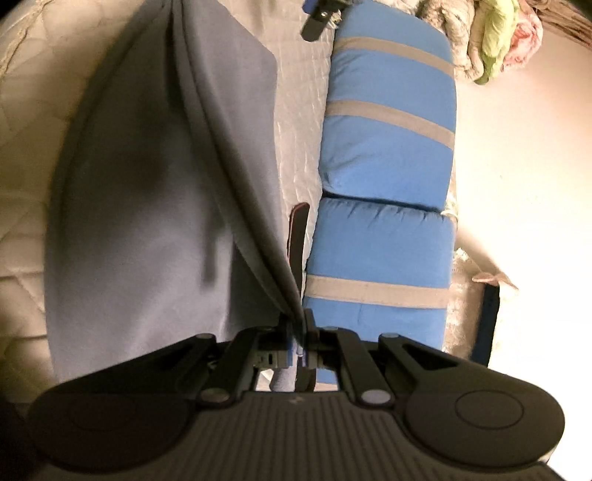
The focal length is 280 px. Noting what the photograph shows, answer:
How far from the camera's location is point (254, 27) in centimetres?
27.1

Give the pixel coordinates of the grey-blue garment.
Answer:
[155,178]

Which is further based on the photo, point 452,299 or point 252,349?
point 452,299

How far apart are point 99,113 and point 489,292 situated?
77.1 cm

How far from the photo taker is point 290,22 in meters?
0.368

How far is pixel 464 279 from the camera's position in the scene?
0.614 m

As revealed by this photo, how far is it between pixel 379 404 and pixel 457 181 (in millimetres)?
986

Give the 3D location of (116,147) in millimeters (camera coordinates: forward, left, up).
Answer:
(125, 101, 59)

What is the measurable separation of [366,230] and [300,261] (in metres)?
0.150

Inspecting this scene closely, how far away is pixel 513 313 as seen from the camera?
51.6cm

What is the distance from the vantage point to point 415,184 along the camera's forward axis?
55.7 centimetres

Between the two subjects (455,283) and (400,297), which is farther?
(455,283)

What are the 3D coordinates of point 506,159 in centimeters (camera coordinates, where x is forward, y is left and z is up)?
(75.0, -78.8, 33.9)

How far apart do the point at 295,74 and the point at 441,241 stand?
1.479 ft

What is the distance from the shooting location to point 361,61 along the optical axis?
0.527 metres

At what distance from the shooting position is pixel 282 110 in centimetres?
36.2

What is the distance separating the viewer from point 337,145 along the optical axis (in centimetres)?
55.0

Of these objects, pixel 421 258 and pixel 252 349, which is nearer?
pixel 252 349
